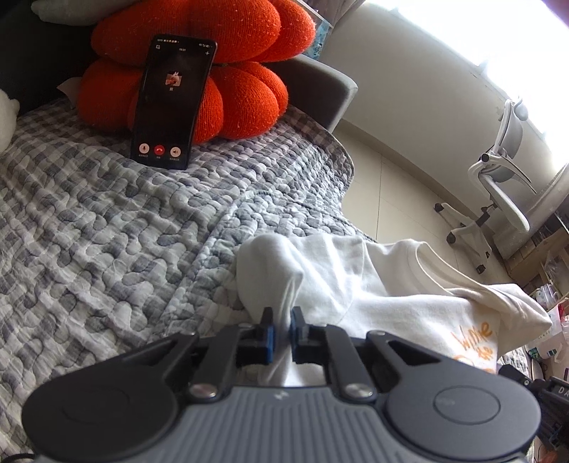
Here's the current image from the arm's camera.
### Quick check: how far is the white office chair @ (503, 199) from the spot at (197, 141) (centimeters)? Reply in plain English.
The white office chair @ (503, 199) and the spot at (197, 141) are 164 cm apart.

### Quick check: how far is the phone @ (170, 103) from the spot at (122, 332) (centimeters)? Reply in plain English.
The phone @ (170, 103) and the spot at (122, 332) are 24 cm apart.

### Quick check: how far is the orange flower cushion @ (248, 102) from the grey checked quilt @ (106, 232) (centimeters)? Reply in plain English.
The orange flower cushion @ (248, 102) and the grey checked quilt @ (106, 232) are 25 cm apart.

### Quick check: how far is the spot at (129, 295) from the spot at (142, 194) (centimeters)? Reply in plain English.
The spot at (129, 295) and the spot at (142, 194) are 11 cm apart.

### Quick check: how far is the spot at (174, 256) from the spot at (446, 119) (centimeters)? Reply in plain English.
The spot at (174, 256) and the spot at (446, 119) are 212 cm apart.

